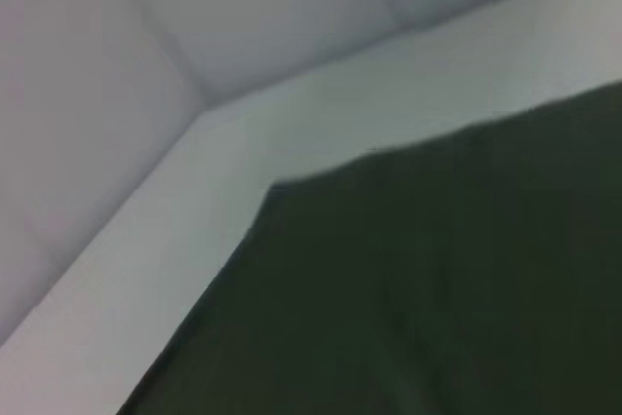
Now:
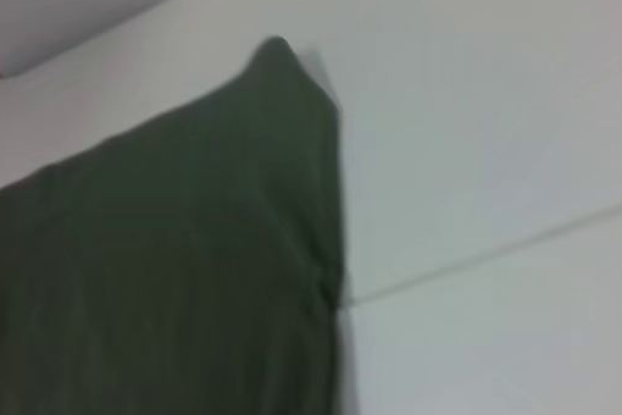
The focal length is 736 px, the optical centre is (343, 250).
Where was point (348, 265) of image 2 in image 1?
out of view
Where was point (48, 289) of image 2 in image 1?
[491, 257]
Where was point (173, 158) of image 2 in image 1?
out of view
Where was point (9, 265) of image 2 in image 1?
[442, 223]
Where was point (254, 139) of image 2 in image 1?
out of view
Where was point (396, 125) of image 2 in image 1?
out of view
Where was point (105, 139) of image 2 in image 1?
[540, 105]
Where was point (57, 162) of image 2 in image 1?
[484, 123]
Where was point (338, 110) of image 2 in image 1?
out of view
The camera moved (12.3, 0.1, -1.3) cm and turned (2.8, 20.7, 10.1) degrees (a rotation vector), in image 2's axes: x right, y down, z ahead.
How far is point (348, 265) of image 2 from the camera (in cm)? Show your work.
In image 1: out of view, so can't triangulate
Depth ≈ 38.9 cm
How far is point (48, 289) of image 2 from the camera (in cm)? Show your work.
In image 1: (491, 257)
Lens distortion: small
Without the rotation = (491, 257) rotated by (-2.8, -20.7, -10.1) degrees = (226, 291)
Disparity in x = 226 - 48 = 178 px
Pixels from centre = 226 - 343 = -117 px
Depth = (focal length × move right - pixels from centre × move ahead) / disparity = (736 × 12.3 - (-117) × (-1.3)) / 178 = (9052.8 - 152.1) / 178 = 8900.7 / 178 = 50.0 cm
